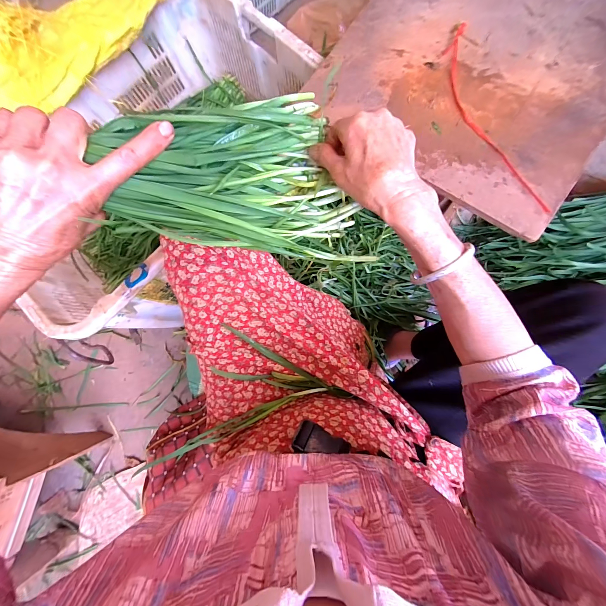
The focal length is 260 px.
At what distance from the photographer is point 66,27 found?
1.673 feet

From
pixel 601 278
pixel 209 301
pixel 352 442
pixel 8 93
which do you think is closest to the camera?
pixel 352 442

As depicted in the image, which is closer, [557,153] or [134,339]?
[557,153]

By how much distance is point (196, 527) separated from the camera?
0.652 feet

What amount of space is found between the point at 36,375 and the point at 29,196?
3.114 feet

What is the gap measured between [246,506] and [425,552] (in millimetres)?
138

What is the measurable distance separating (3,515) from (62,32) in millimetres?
1024

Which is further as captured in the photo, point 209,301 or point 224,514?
point 209,301

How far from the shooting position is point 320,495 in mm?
221

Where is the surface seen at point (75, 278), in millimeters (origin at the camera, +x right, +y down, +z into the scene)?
(-533, -58, 621)

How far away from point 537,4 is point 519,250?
1.526 feet

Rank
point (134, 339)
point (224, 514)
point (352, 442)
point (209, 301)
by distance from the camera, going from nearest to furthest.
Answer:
point (224, 514)
point (352, 442)
point (209, 301)
point (134, 339)

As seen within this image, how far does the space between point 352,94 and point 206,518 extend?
593mm

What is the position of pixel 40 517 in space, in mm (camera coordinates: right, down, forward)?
(-768, 628, 775)

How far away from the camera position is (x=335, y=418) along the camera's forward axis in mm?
370

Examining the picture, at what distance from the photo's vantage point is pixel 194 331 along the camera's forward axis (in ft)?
1.279

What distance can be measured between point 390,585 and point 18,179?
344mm

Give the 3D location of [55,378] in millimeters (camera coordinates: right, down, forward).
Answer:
(-764, 233, 816)

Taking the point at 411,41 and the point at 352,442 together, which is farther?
the point at 411,41

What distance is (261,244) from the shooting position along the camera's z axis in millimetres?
265

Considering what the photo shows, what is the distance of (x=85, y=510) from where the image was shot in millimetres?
756

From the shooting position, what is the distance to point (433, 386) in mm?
398

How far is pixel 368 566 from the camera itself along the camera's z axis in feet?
0.527
